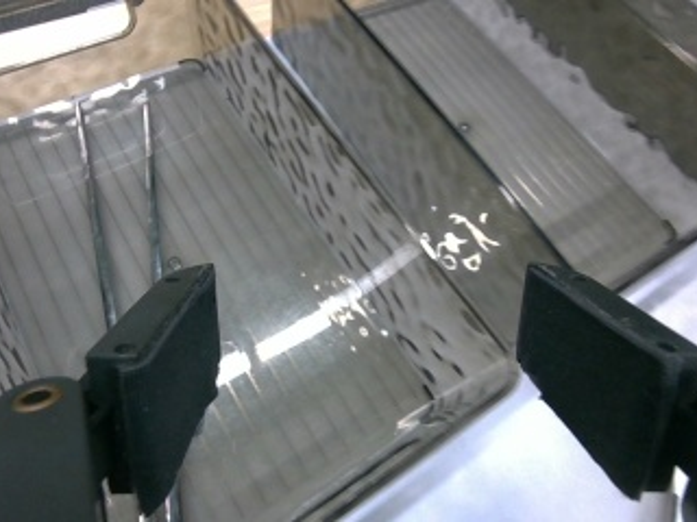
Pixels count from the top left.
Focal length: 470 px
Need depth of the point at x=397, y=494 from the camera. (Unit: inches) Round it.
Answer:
8 in
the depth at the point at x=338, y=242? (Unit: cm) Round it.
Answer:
24 cm
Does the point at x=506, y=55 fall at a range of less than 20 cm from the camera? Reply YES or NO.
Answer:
NO
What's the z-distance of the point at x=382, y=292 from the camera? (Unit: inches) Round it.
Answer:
9 in
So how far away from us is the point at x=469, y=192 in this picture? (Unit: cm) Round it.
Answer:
21 cm
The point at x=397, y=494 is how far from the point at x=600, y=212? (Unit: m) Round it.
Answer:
0.21 m
